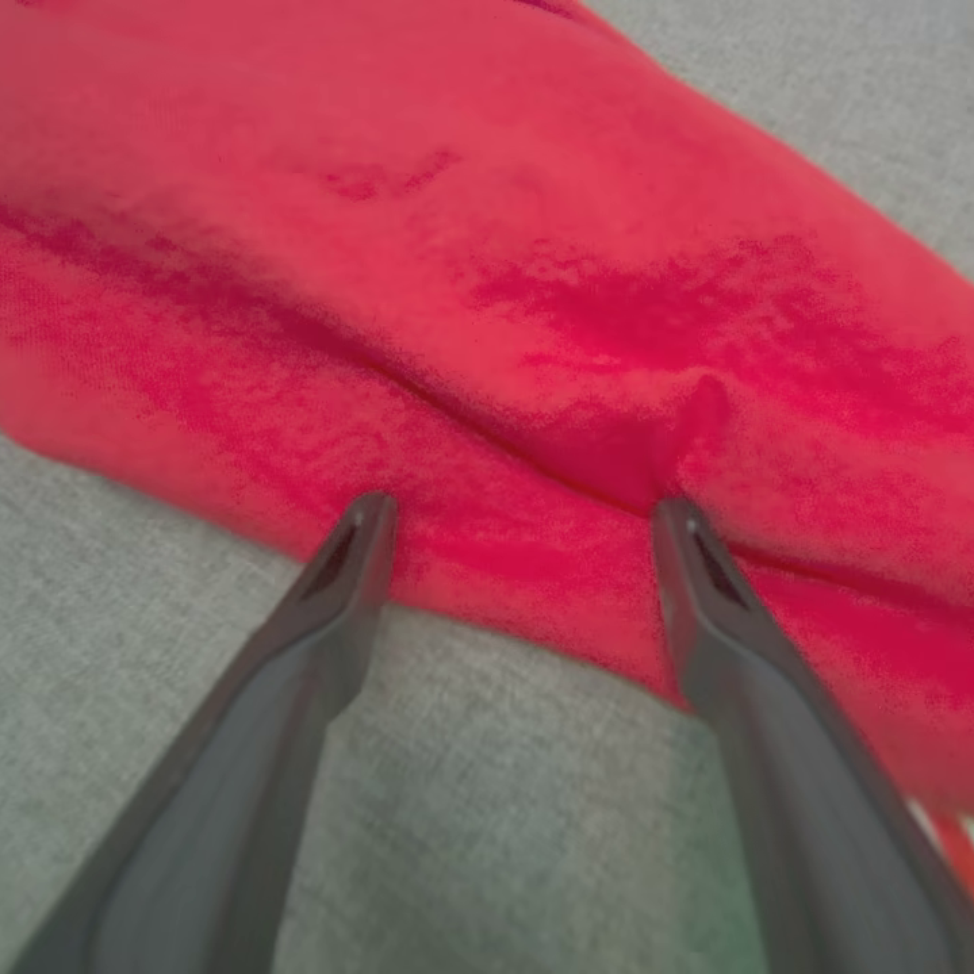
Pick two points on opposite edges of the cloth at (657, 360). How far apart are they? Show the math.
Actual size ≈ 9.0 cm
Edges: (531, 641), (761, 131)
Size in pixels = √((761 − 531)² + (641 − 131)²) = 559 px
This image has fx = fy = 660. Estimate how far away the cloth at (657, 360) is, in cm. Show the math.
Distance from the camera = focal length × actual size / size in pixels = 660 × 9.0 / 559 = 10.6 cm
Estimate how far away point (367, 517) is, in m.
0.097
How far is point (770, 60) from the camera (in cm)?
15.6
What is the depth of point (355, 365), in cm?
11.0
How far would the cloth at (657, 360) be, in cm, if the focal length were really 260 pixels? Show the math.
Distance from the camera = focal length × actual size / size in pixels = 260 × 9.0 / 559 = 4.2 cm
